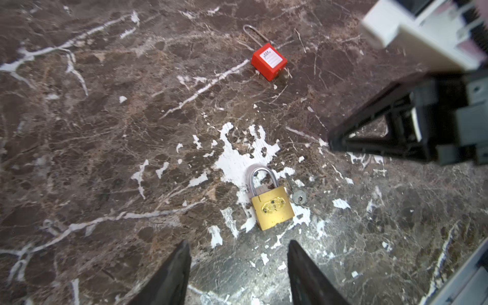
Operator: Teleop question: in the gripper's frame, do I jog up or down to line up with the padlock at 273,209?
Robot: down
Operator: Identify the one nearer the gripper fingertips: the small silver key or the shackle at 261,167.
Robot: shackle
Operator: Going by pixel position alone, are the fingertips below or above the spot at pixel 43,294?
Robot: above
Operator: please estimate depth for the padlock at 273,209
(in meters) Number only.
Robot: 0.213
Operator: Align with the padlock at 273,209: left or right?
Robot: right
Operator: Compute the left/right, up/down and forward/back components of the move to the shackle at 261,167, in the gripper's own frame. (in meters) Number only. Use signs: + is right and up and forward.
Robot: (0.036, -0.034, 0.137)
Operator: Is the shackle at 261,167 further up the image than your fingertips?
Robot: yes
